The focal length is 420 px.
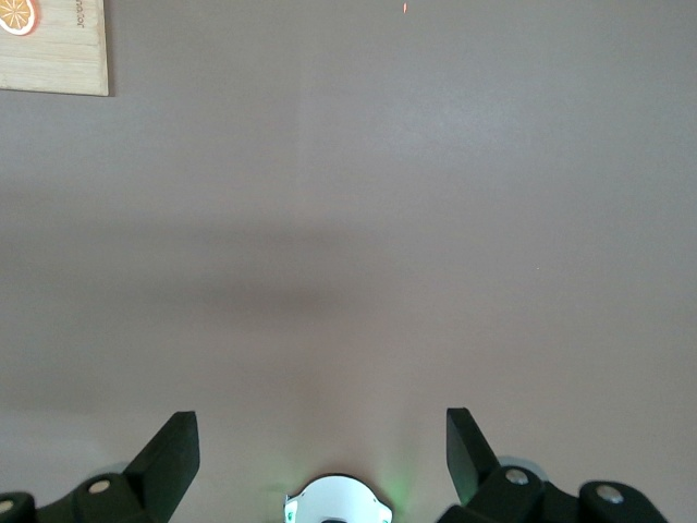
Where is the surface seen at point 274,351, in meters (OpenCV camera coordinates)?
(-0.124, 0.143, 0.685)

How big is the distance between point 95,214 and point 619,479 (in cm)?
96.2

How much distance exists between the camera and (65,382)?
2.355ft

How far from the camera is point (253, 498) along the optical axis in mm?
758

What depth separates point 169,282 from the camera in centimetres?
66.6

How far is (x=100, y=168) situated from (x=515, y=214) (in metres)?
0.621

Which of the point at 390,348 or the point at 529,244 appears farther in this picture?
the point at 390,348

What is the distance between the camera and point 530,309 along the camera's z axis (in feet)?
2.125

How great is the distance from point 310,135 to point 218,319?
0.323 meters

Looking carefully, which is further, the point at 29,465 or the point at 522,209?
the point at 29,465

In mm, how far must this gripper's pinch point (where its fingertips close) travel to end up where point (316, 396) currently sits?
563

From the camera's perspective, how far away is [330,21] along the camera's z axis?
56.5cm

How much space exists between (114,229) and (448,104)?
0.533 meters

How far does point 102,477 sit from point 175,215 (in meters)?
0.583

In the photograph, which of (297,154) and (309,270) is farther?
(309,270)

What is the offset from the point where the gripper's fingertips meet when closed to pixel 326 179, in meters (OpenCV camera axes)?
(-0.026, -0.182, 0.452)

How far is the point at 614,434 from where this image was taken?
2.262 ft

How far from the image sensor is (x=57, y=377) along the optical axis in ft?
2.350

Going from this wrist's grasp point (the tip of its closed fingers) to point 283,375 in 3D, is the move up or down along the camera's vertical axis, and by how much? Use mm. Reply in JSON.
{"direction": "down", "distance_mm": 125}

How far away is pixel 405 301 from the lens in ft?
2.147

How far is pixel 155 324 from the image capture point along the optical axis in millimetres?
684

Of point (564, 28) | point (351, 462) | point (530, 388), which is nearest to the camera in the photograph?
point (564, 28)

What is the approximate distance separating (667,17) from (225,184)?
63.5 cm

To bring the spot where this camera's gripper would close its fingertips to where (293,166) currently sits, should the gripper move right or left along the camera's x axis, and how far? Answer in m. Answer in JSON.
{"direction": "left", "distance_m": 0.073}

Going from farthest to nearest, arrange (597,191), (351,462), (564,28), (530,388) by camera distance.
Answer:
(351,462) → (530,388) → (597,191) → (564,28)

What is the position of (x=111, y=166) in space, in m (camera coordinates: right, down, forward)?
(-0.359, -0.145, 0.626)

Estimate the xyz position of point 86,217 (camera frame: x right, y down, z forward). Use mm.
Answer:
(-410, -71, 647)
